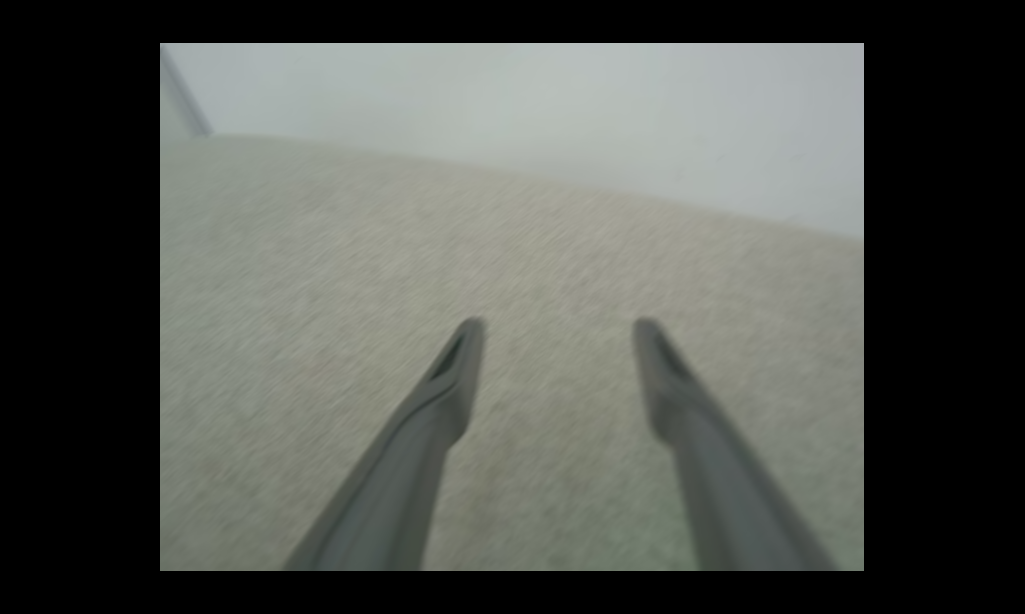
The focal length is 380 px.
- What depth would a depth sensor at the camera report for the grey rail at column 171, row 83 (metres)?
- around 0.78 metres
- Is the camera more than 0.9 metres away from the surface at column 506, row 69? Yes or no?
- no
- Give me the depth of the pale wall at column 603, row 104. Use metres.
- around 0.40 metres
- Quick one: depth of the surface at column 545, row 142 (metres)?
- around 0.47 metres
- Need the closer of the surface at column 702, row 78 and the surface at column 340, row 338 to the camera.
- the surface at column 340, row 338
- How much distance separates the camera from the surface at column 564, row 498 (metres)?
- around 0.11 metres
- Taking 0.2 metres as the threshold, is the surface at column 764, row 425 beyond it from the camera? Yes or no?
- no
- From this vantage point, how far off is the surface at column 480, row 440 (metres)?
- around 0.12 metres
